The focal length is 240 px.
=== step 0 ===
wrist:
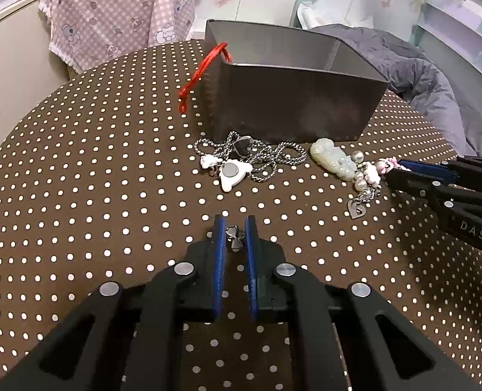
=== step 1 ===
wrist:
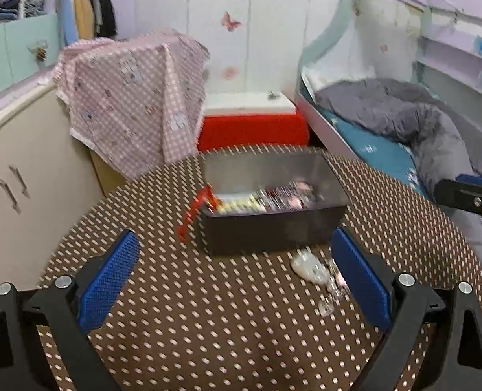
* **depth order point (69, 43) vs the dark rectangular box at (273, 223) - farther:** point (69, 43)
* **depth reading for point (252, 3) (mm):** 1166
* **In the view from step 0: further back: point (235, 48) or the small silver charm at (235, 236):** point (235, 48)
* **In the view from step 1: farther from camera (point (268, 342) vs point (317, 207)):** point (317, 207)
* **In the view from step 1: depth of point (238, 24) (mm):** 1253
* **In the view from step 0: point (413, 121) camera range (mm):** 270
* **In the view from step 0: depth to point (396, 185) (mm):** 174
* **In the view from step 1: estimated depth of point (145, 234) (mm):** 266
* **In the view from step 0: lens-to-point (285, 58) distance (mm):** 218
